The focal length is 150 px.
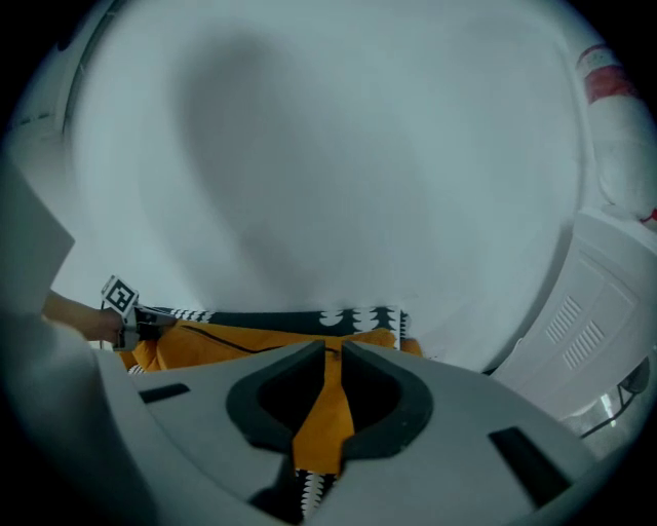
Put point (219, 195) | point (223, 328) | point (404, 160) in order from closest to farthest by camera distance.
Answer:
1. point (404, 160)
2. point (219, 195)
3. point (223, 328)

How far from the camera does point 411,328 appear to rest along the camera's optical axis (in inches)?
12.71

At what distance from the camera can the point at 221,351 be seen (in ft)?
0.711

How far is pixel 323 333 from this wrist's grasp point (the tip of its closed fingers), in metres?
0.193

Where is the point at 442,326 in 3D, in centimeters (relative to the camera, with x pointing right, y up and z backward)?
(27.1, -14.9, -31.1)

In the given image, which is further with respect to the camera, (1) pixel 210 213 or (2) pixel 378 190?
(1) pixel 210 213

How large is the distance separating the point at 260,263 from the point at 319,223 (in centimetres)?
14.7

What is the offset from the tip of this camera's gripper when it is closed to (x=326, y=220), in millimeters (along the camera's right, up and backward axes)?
(2, 120, -123)

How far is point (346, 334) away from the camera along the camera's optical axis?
27.3cm

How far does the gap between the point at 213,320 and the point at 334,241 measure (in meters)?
0.422

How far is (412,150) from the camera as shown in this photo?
162mm

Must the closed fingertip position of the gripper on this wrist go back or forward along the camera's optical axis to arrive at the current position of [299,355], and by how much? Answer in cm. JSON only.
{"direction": "back", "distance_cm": 2.7}

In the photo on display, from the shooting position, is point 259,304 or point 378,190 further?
point 259,304

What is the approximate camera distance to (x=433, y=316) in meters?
0.300

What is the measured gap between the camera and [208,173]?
0.680 feet

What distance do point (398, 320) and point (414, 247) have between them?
14.3cm

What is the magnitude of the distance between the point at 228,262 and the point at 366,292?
0.297 metres

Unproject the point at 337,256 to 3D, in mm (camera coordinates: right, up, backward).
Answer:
(11, 14, -258)

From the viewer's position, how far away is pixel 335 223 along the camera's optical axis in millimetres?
230

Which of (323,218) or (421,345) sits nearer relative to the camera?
(323,218)

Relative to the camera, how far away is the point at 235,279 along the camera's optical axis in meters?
0.323

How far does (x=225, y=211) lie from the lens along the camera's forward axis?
9.51 inches

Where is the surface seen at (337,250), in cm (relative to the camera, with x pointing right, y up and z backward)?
(1.1, 2.4, -25.2)

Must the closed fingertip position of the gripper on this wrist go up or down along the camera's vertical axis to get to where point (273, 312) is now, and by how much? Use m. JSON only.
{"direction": "down", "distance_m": 0.062}

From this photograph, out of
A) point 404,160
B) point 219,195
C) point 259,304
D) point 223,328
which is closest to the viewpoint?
point 404,160

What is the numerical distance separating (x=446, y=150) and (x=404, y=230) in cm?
13.0

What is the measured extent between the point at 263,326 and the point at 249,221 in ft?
0.757
